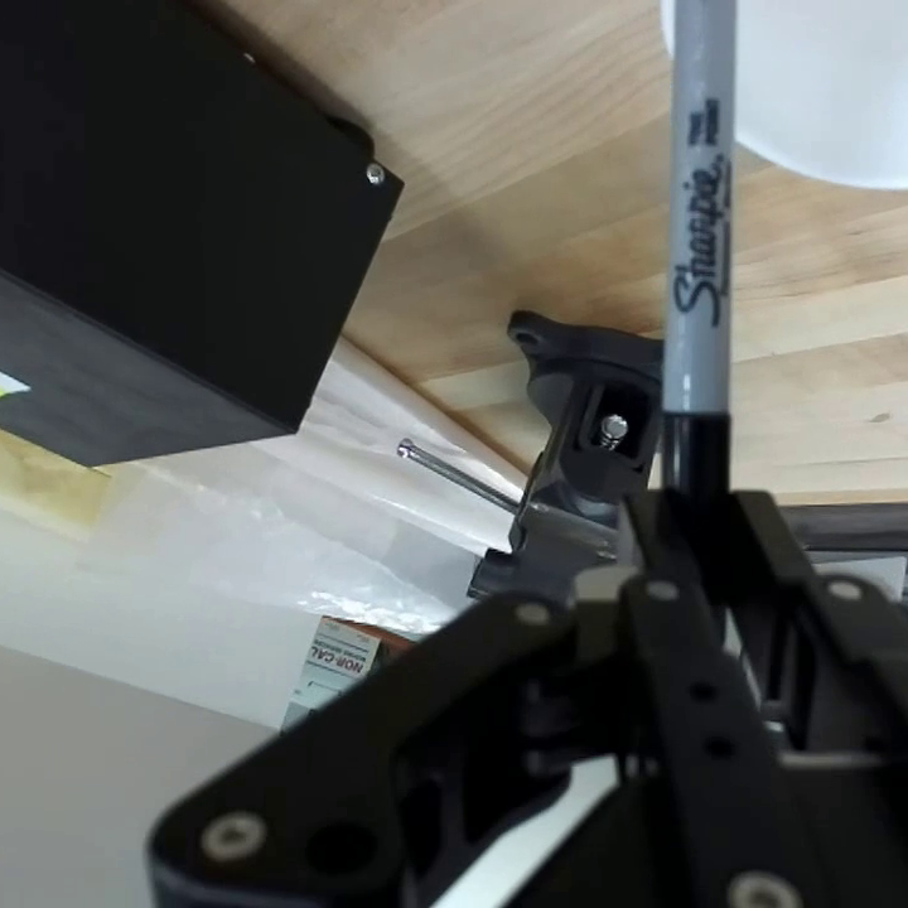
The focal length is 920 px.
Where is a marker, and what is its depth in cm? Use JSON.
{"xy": [700, 251], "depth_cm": 16.0}
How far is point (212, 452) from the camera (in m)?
0.772
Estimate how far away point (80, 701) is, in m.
0.943
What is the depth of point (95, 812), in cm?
95.9
